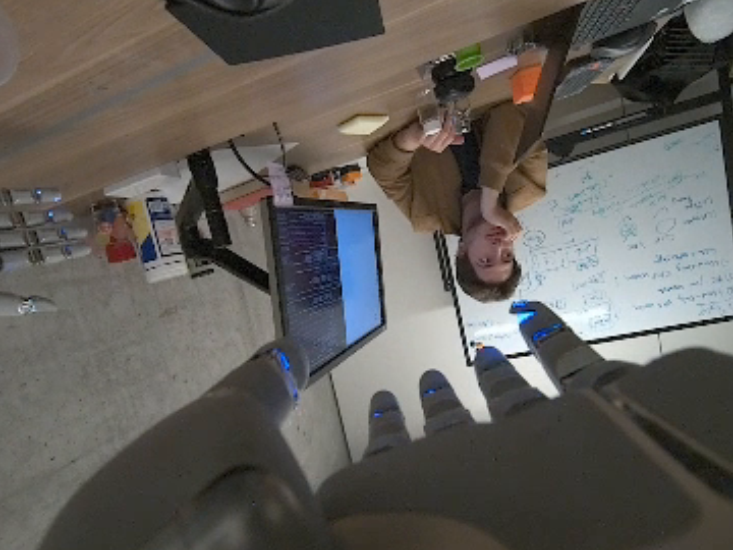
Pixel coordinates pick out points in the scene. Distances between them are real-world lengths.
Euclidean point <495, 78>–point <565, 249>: 1.21 m.
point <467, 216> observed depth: 1.49 m.
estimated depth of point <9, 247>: 0.53 m.
